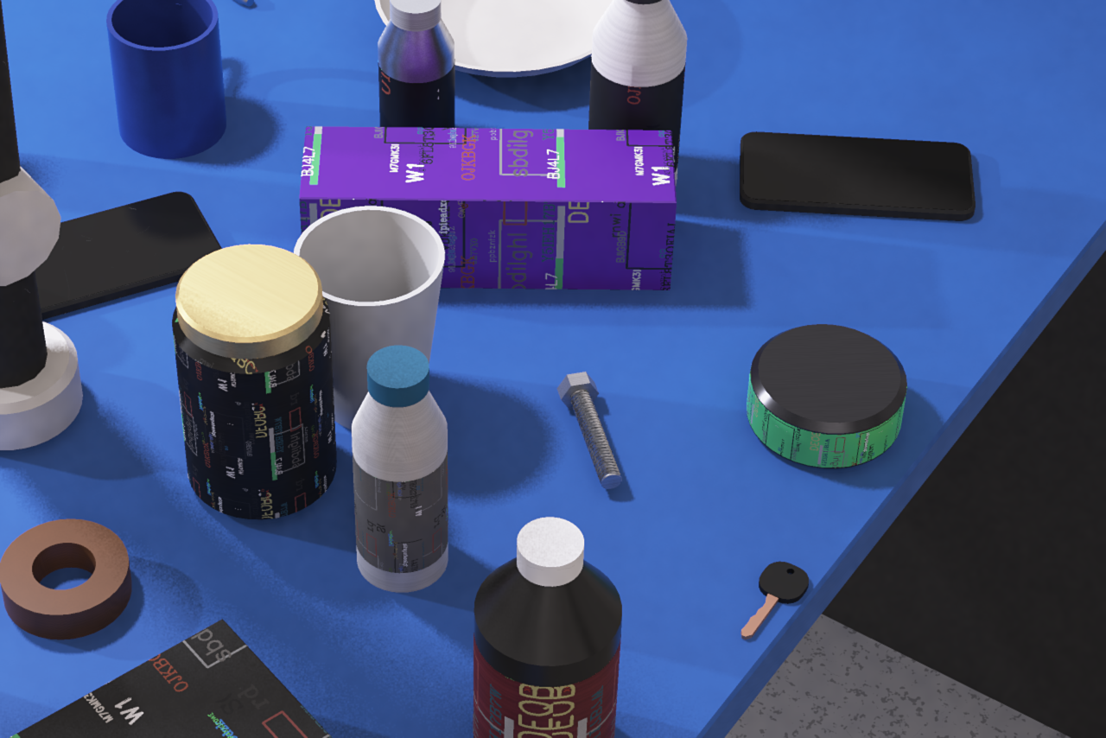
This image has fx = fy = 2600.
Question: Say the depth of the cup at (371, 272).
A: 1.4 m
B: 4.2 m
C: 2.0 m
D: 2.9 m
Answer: A

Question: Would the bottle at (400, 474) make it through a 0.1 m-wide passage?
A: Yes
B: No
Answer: A

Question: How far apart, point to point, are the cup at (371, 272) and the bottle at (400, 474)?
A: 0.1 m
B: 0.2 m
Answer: B

